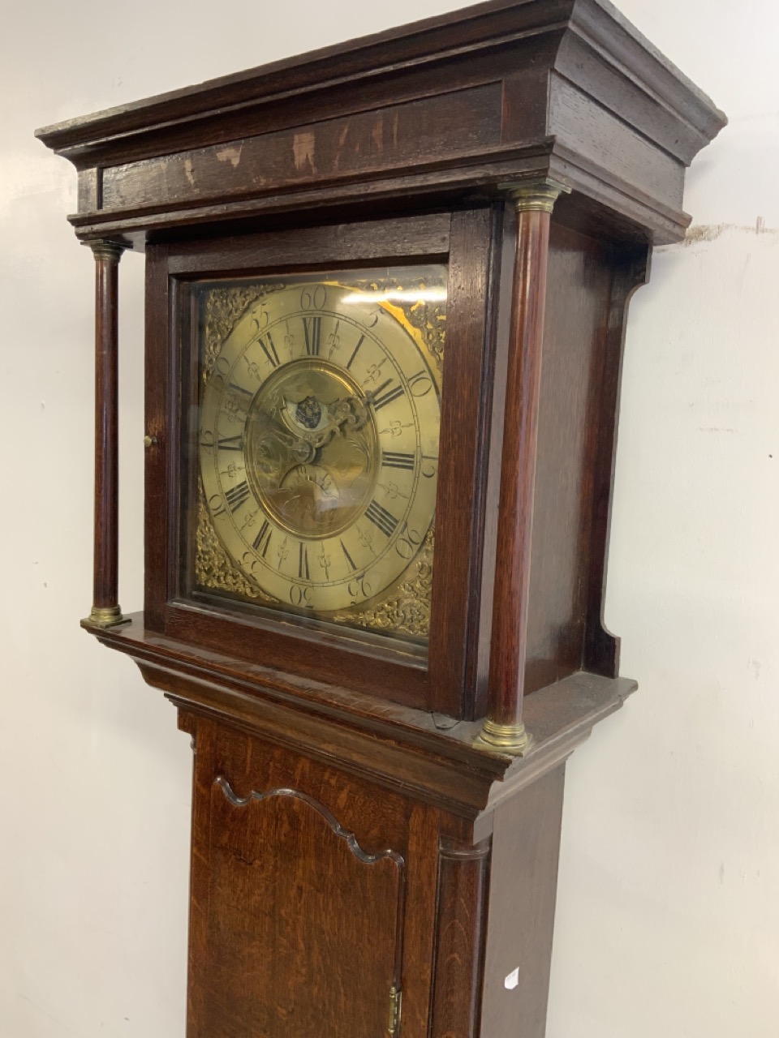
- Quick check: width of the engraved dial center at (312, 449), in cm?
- 15.4 cm
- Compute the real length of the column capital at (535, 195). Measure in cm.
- 4.9 cm
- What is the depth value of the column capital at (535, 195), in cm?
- 87.5 cm
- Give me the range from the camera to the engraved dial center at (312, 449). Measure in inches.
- 41.7 in
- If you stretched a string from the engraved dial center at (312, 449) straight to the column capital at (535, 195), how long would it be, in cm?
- 30.3 cm
